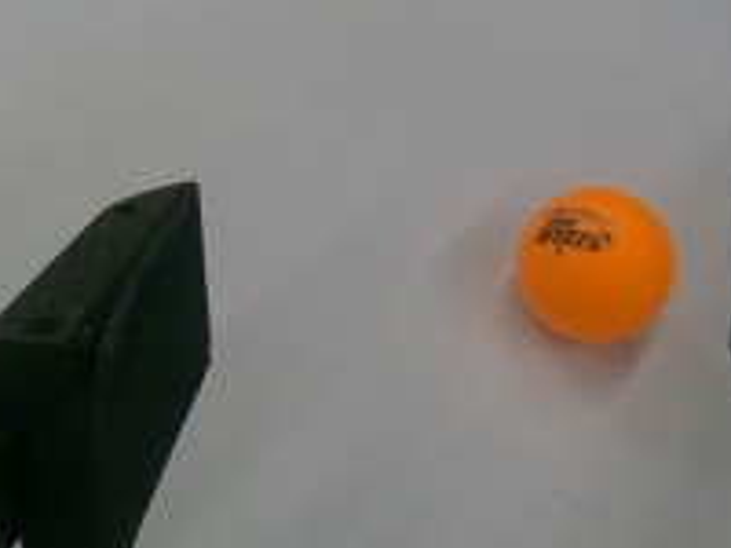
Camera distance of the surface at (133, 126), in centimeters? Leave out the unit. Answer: 23.2
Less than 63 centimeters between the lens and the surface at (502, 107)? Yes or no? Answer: yes
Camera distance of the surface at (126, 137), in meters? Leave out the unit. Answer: 0.229
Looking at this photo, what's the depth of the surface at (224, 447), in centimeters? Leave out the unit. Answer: 18.6
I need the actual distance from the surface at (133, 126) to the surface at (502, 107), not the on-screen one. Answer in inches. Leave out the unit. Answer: 4.6
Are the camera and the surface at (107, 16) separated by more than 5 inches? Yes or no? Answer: yes
